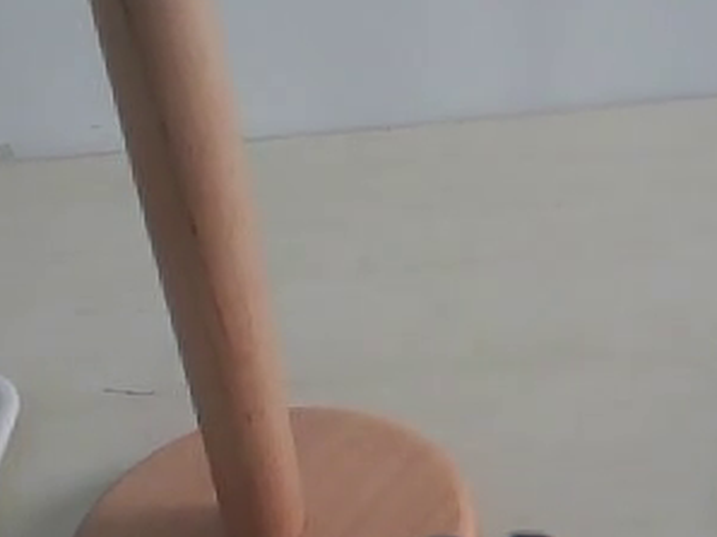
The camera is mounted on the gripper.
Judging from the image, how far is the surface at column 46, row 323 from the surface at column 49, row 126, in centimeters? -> About 18.5 centimeters
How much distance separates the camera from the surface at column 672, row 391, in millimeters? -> About 440 millimeters
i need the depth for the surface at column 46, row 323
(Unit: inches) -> About 21.4 inches
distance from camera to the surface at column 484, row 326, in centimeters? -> About 49.6 centimeters
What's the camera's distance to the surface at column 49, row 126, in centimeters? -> About 69.4 centimeters
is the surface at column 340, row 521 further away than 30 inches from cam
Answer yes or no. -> No
